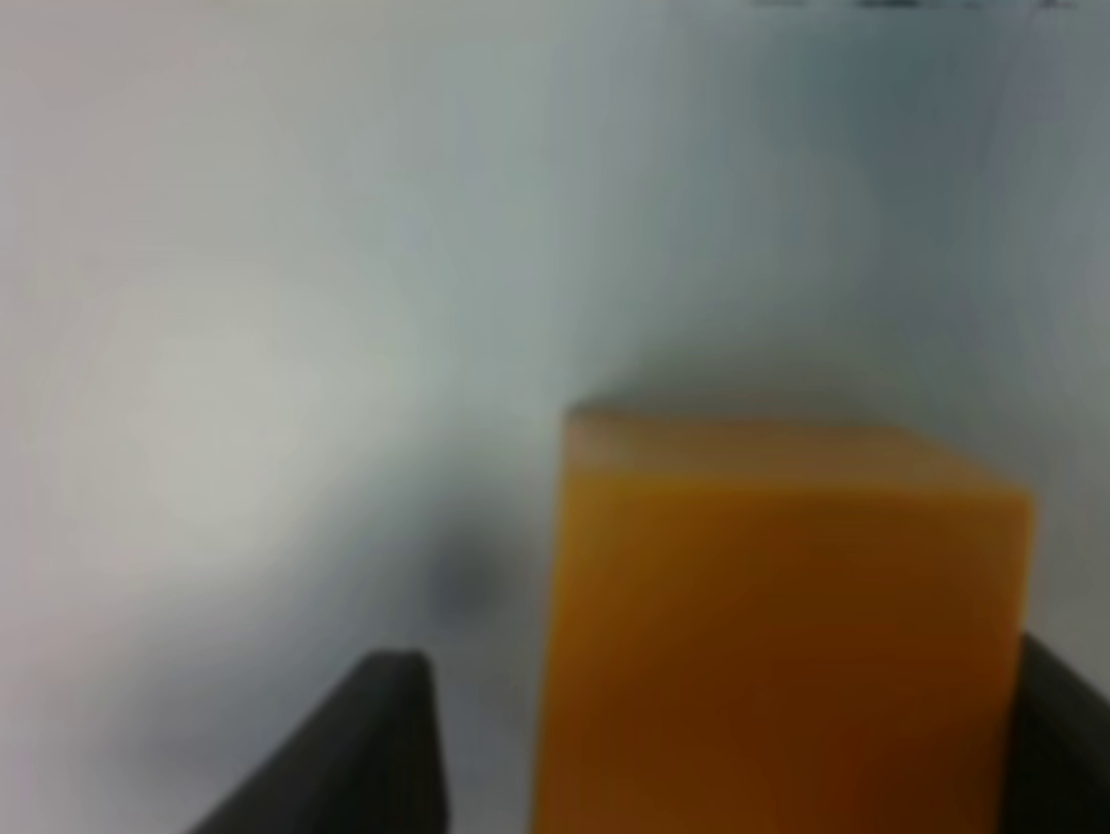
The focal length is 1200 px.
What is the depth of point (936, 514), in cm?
9.8
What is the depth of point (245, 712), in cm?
10.6
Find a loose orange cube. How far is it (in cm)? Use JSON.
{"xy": [782, 616], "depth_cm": 9.8}
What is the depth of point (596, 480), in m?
0.096
